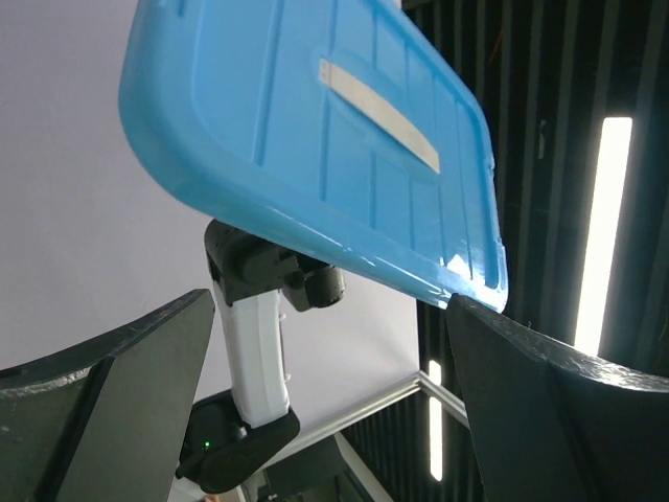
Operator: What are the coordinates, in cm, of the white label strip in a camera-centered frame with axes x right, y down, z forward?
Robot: 0.1, -11.3, 26.4
